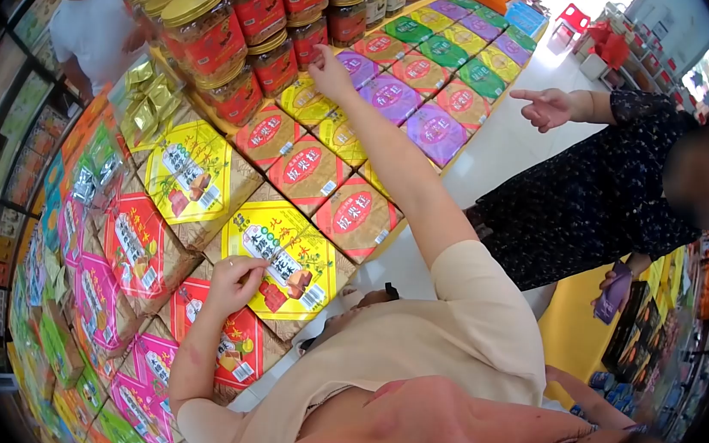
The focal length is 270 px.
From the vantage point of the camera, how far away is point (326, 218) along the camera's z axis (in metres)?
0.394

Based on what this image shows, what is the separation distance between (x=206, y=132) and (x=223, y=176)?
10.0cm

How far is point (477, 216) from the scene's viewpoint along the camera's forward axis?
3.409ft

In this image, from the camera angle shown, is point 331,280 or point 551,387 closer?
point 331,280

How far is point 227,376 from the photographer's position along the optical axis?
35.4 centimetres

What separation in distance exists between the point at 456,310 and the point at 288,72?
0.463 m

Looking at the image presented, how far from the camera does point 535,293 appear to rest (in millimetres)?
1354

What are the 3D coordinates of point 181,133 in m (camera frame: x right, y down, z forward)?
(-0.307, -0.151, 0.378)

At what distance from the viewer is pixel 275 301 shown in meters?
0.378

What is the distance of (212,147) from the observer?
373 millimetres

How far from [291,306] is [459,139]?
400 millimetres

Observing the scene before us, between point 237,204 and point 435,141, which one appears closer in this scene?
point 237,204

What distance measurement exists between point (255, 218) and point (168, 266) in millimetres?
168

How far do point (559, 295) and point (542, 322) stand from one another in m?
0.182

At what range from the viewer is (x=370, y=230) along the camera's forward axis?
1.289ft

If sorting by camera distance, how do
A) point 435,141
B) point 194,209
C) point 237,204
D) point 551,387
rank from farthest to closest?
point 551,387 → point 435,141 → point 237,204 → point 194,209

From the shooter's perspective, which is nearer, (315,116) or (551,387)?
(315,116)

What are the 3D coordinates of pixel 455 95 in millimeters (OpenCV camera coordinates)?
(202, -249, 458)

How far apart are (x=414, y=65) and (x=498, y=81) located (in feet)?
0.664

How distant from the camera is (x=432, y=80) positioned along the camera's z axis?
46.4 cm

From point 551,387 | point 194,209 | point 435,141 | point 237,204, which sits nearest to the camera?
point 194,209

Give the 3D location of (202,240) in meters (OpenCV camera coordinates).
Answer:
(-0.236, 0.033, 0.364)

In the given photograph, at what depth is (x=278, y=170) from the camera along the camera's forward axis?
1.338 feet
